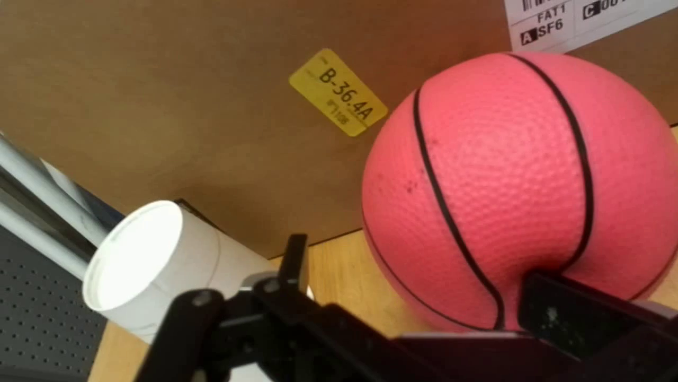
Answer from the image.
Q: Estimate the camera's range to the surface at (221, 309). Answer in mm. No need to be exact. Tell me briefly.
A: Its depth is about 105 mm.
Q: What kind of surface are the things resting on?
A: They are on a light, wood-coloured surface.
Q: How far away from the viewer does the ball seen at (503, 186) sit, in mm? No need to be exact. Tell me briefly.
A: I'd estimate 119 mm.
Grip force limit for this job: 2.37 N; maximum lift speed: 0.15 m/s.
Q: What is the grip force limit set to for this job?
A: 2.37 N
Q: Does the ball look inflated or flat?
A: Inflated and round
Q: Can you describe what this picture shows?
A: A pinkish-red ball with black lines sits by a black gripper, with a white cylindrical object to the left and a brown cardboard box behind them.
